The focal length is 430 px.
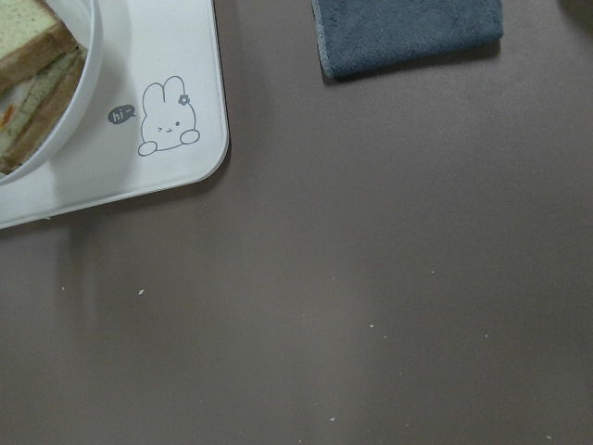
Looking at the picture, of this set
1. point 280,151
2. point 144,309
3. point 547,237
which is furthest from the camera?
point 144,309

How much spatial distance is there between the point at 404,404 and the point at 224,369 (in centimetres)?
13.4

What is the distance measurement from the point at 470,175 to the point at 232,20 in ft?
0.757

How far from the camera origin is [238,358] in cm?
32.4

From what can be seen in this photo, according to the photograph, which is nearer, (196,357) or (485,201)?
(485,201)

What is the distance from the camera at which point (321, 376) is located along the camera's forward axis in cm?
30.3

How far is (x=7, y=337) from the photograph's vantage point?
398 millimetres

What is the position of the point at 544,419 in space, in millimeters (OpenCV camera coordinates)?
(149, 120, 258)

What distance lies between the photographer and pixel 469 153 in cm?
28.8

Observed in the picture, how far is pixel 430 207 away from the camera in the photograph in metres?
0.293

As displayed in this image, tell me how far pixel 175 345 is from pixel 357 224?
174 mm

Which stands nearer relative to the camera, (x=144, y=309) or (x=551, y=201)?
(x=551, y=201)

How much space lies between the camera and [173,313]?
0.346 m

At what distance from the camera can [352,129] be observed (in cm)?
31.6

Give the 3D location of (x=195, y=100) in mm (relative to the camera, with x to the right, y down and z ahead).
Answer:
(-85, -101, 359)

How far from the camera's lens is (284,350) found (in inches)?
12.33

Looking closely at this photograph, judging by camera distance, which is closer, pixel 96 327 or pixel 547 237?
pixel 547 237

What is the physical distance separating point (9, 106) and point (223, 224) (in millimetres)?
190

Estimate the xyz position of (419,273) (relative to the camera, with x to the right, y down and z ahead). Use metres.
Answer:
(0.082, 0.035, 0.290)

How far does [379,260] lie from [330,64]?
0.482 feet

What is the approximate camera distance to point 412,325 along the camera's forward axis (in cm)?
28.8

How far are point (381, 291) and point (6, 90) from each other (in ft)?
1.065

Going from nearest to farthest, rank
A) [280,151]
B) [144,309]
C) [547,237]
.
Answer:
[547,237] < [280,151] < [144,309]
